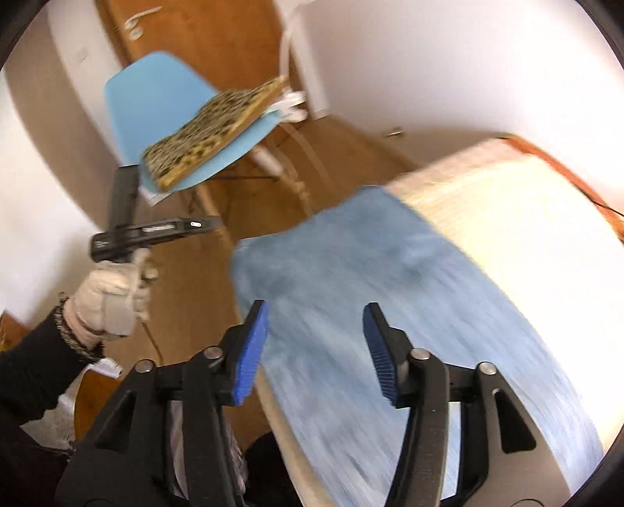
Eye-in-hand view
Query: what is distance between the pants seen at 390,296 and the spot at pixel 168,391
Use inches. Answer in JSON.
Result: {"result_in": 7.9}
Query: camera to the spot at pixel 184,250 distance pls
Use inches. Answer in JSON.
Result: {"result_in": 40.0}
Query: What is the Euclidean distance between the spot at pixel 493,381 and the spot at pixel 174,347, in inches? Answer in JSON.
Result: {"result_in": 37.9}
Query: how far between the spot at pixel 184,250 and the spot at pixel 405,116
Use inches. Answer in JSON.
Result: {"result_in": 44.4}
